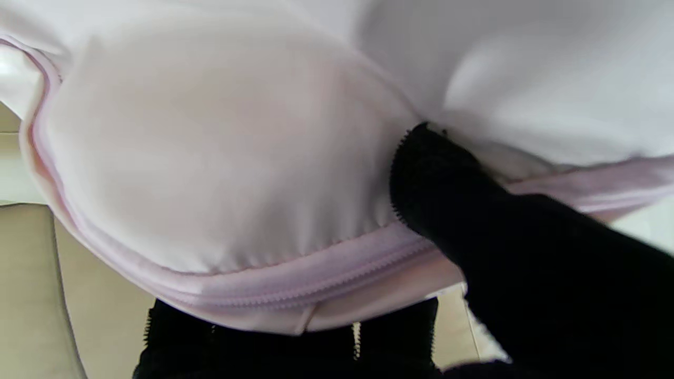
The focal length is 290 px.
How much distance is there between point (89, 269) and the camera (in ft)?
0.846

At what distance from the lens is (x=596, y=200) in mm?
109

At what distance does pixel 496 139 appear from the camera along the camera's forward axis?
10.8cm

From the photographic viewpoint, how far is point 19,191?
0.841ft

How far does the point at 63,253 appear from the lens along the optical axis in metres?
0.255

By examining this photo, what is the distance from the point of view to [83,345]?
249mm

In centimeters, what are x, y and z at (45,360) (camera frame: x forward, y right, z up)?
(24.0, -23.9, -14.7)

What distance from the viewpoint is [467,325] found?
1.075ft

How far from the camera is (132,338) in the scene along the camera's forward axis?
0.845 ft

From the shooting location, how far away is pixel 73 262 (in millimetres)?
256
